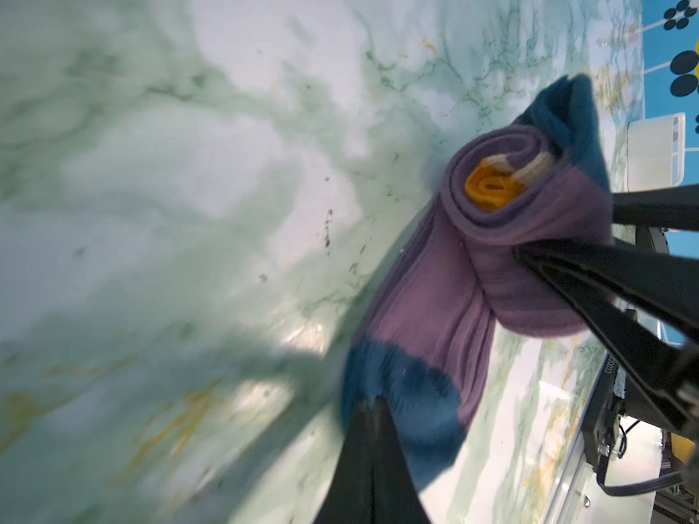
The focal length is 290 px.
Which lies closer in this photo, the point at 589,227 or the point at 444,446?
the point at 589,227

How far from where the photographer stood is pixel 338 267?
0.10 m

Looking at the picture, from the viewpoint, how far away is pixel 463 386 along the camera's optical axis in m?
0.14

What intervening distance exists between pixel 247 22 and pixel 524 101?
171 mm

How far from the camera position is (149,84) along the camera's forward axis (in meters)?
0.07

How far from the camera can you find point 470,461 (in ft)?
0.55

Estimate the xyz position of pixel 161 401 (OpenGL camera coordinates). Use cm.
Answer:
(-4.6, -3.2, -7.9)

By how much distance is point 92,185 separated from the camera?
6.7 cm

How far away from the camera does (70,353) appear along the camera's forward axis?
68 millimetres

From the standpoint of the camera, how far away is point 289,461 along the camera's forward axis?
3.99 inches

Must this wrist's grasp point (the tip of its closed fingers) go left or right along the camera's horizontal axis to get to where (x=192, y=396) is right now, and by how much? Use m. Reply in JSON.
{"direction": "left", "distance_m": 0.047}

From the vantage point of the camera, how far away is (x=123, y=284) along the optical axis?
0.235 ft

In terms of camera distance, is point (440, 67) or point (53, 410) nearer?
point (53, 410)

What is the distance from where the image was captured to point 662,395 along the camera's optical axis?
0.10 metres

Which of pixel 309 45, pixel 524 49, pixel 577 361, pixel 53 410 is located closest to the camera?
pixel 53 410

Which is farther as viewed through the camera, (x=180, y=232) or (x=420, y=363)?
(x=420, y=363)

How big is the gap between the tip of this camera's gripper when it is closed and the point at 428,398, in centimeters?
3.9

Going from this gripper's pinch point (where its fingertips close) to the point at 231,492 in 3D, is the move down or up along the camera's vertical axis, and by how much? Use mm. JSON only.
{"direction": "down", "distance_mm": 17}

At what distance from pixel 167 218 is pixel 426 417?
114 millimetres

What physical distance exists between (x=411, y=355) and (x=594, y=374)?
306 mm

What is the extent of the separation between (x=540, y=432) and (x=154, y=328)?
0.27 m

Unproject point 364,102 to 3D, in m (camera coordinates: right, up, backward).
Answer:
(0.006, 0.055, -0.105)

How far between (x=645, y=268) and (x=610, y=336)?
37mm

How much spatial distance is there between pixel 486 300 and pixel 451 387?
0.04 m

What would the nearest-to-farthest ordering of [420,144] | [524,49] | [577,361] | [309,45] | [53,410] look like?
[53,410], [309,45], [420,144], [524,49], [577,361]

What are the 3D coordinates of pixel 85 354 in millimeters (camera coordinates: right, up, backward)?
(-57, -19, -69)

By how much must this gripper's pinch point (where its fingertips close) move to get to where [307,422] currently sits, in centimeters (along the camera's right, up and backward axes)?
(-2.0, -0.6, -0.7)
